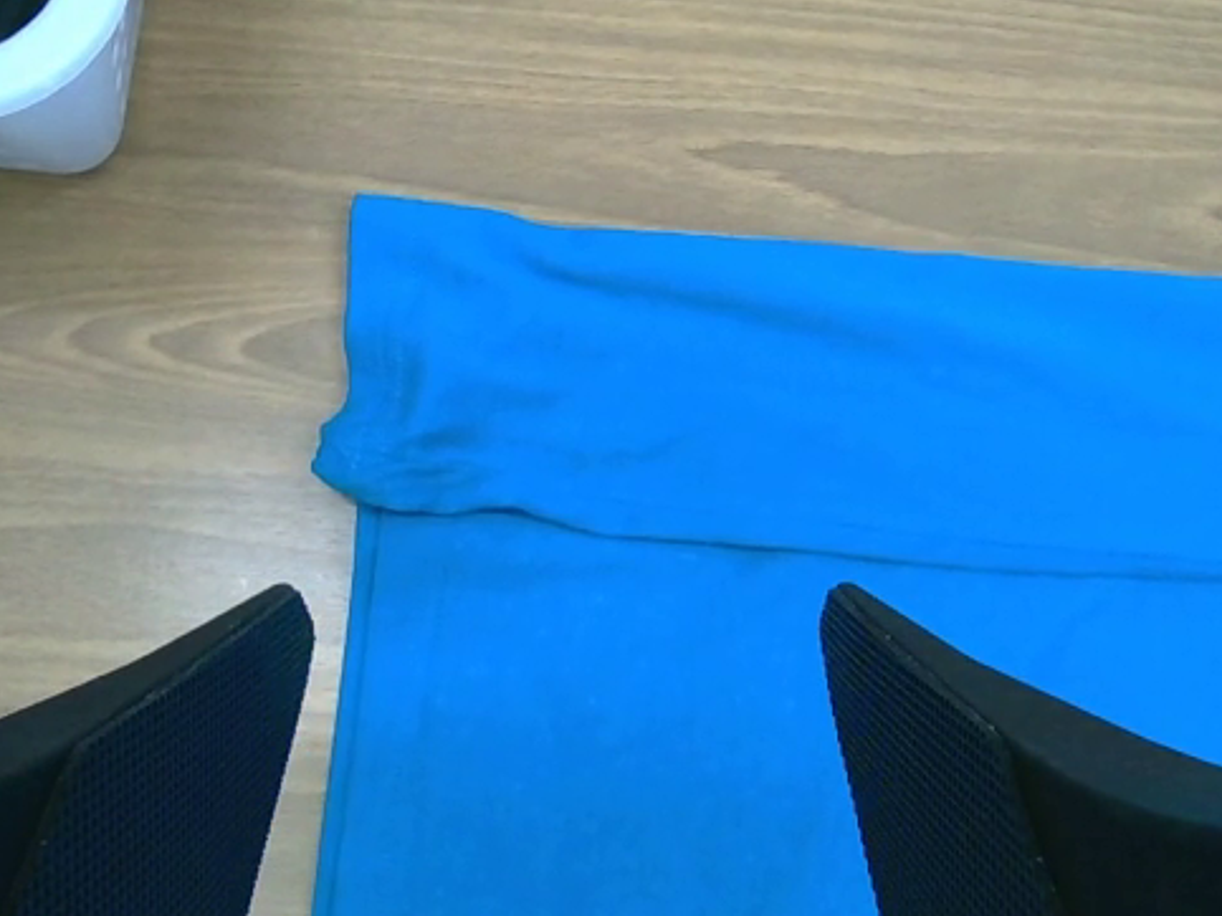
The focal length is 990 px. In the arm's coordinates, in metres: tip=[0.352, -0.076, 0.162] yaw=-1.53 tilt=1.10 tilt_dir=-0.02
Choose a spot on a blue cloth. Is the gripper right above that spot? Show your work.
Blue cloth: pixel (621, 449)
Spot straight below the gripper: (520, 647)
Offset right in the image ≈ 0.030 m
Offset up in the image ≈ 0.060 m
Image right, in the arm's axes = (cos(yaw), sin(yaw)) = (cos(-1.53), sin(-1.53)) = (0.041, -0.999)
Image up, in the arm's axes = (-sin(yaw), cos(yaw)) = (0.999, 0.041)
Move = offset right × image right + offset up × image up = 0.030 × (0.041, -0.999) + 0.060 × (0.999, 0.041) = (0.061, -0.028) m
Target = tip + move = (0.352, -0.076) + (0.061, -0.028) = (0.413, -0.104) m
Distance to move = √(0.061² + (-0.028)²) = 0.067 m
Lined up (within 0.02 m)? 0.067 ≥ 0.02, so no
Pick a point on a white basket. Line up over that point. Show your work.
White basket: pixel (41, 99)
Spot straight below the gripper: (520, 647)
Offset right in the image ≈ -0.105 m
Offset up in the image ≈ 0.106 m
Image right, in the arm's axes = (cos(yaw), sin(yaw)) = (cos(-1.53), sin(-1.53)) = (0.041, -0.999)
Image up, in the arm's axes = (-sin(yaw), cos(yaw)) = (0.999, 0.041)
Move = offset right × image right + offset up × image up = -0.105 × (0.041, -0.999) + 0.106 × (0.999, 0.041) = (0.102, 0.109) m
Target = tip + move = (0.352, -0.076) + (0.102, 0.109) = (0.454, 0.033) m
Distance to move = √(0.102² + 0.109²) = 0.149 m
Lined up already (within 0.02 m)? 0.149 ≥ 0.02, so no
